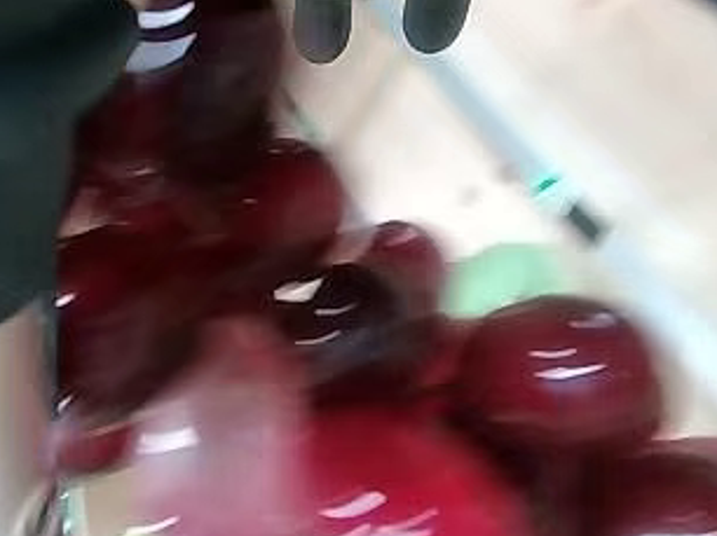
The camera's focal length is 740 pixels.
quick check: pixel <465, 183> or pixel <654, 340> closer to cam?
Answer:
Pixel <654, 340>
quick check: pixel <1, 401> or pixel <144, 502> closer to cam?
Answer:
Pixel <1, 401>
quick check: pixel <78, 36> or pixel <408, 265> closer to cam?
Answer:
Pixel <78, 36>
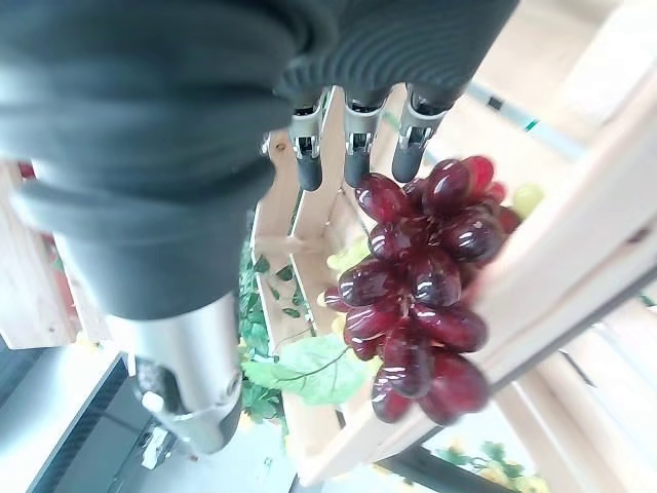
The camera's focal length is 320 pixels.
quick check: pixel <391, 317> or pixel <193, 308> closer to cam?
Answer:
Pixel <193, 308>
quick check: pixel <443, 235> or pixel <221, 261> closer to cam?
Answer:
Pixel <221, 261>
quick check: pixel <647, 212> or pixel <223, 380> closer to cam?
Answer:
Pixel <223, 380>
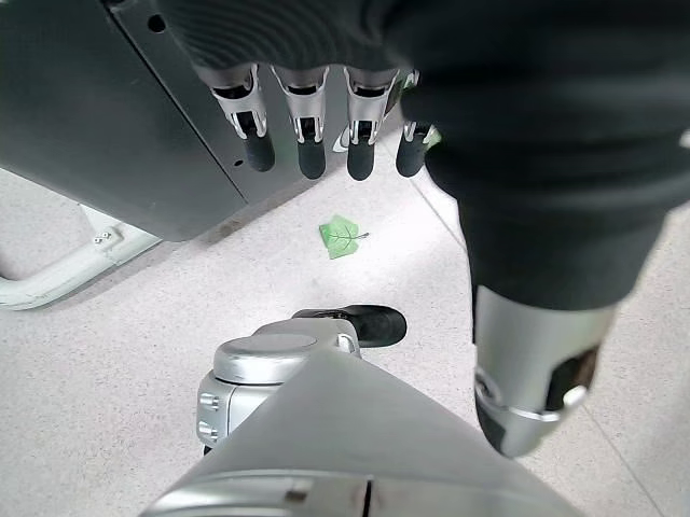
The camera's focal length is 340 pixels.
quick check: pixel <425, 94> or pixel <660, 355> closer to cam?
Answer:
Pixel <425, 94>
